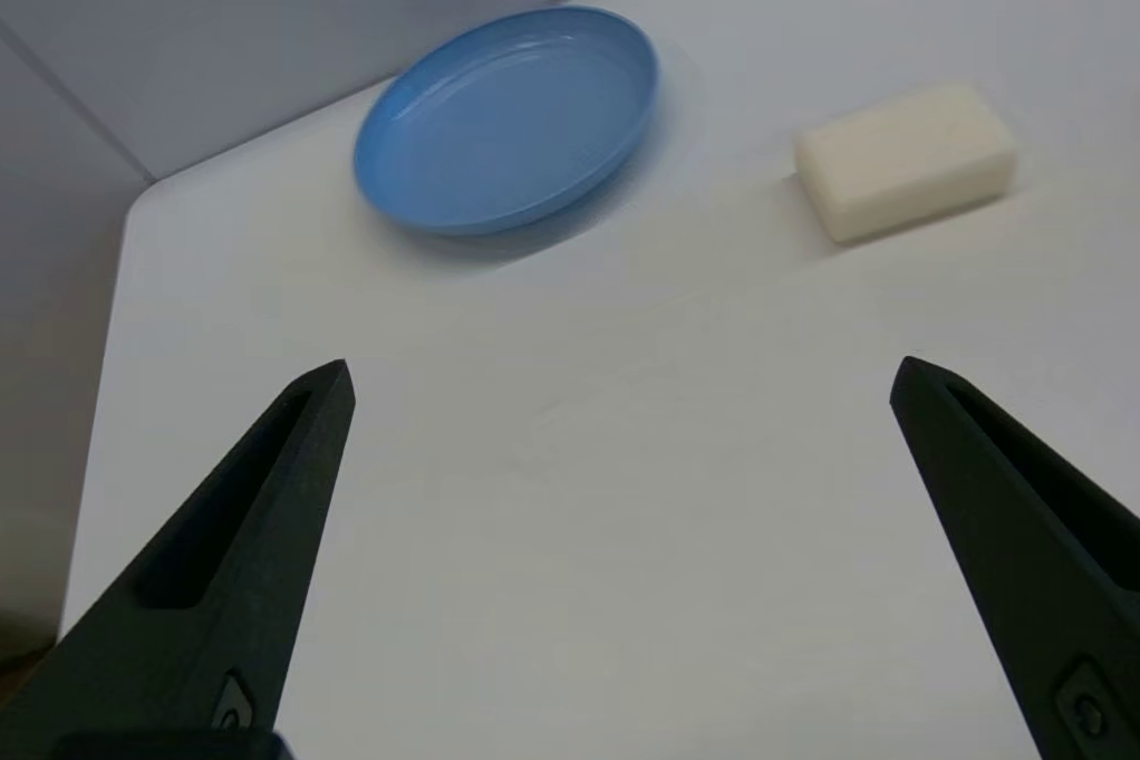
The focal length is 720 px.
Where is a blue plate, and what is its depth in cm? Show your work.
Pixel: (505, 124)
Edge pixels: (358, 183), (656, 64)
Apparent size = √((656 - 358)² + (183 - 64)²) = 321 px
Actual size ≈ 19.8 cm
Distance = focal length · actual size / apparent size = 720 · 19.8 / 321 = 44.4 cm
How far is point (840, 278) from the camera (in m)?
0.34
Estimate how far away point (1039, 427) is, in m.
0.28
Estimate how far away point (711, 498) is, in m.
0.30
